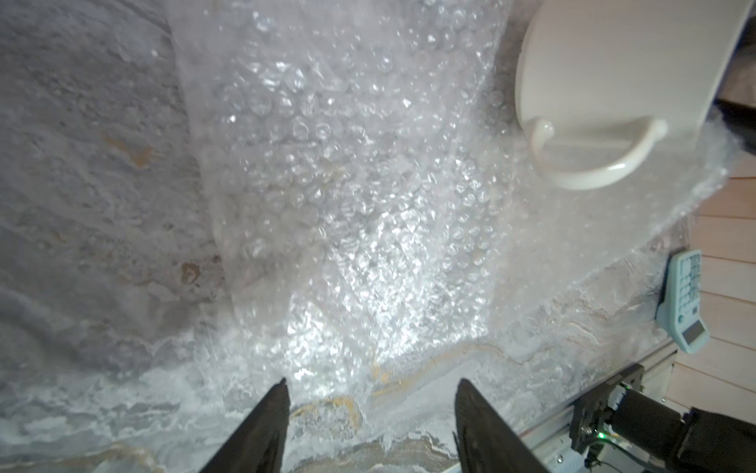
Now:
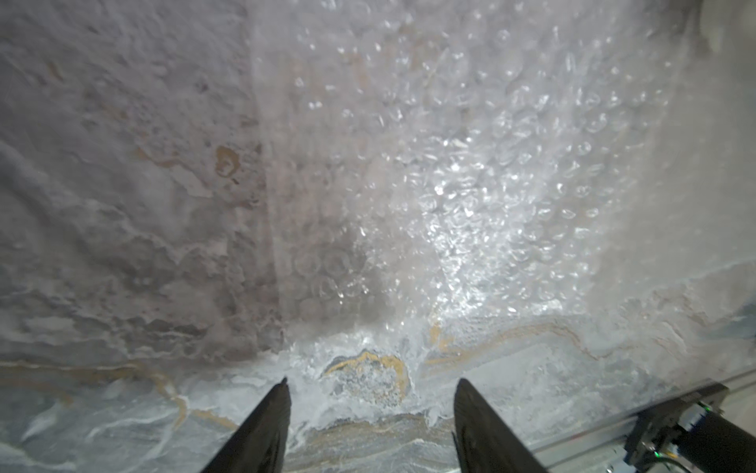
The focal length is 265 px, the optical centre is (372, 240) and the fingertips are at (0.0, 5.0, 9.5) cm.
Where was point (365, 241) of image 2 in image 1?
[309, 313]
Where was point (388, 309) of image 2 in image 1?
[337, 364]
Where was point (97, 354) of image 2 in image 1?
[86, 442]
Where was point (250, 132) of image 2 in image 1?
[207, 249]
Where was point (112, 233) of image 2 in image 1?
[100, 341]
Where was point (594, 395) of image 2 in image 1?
[528, 394]
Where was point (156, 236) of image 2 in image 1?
[136, 337]
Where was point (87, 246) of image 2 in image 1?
[79, 355]
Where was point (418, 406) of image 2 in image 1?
[373, 434]
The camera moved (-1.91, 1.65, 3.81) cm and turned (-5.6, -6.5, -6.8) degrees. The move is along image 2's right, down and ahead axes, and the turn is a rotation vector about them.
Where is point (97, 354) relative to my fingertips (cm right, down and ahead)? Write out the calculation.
In image 1: (86, 442)
Lens distortion: small
With the camera's turn undone = (86, 442) rotated by (5.6, 6.5, 6.8) degrees = (141, 359)
Parallax in x = 141 - 97 = 44 px
Pixels from centre = 141 - 372 = -231 px
Depth = (focal length × move right - pixels from centre × move ahead) / parallax = (265 × (-1.91) - (-231) × 3.81) / 44 = (-506.15 - (-880.11)) / 44 = 373.96 / 44 = 8.5 cm
Right of the camera ≈ -8.8 cm
Down from the camera ≈ 3.4 cm
From the fingertips = (right, down, depth) - fingertips = (-8.8, 3.4, 8.5) - (0.0, 5.0, 9.5) = (-8.8, -1.6, -1.0) cm
Between the fingers? no
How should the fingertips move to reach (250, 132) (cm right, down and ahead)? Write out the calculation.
In image 1: (207, 249)
Lens distortion: small, but non-square pixels can throw off triangulation
Depth by eye ≈ 8.4 cm
Right of the camera ≈ -3.9 cm
Down from the camera ≈ -3.2 cm
From the fingertips = (right, down, depth) - fingertips = (-3.9, -3.2, 8.4) - (0.0, 5.0, 9.5) = (-3.9, -8.2, -1.1) cm
Between the fingers? no
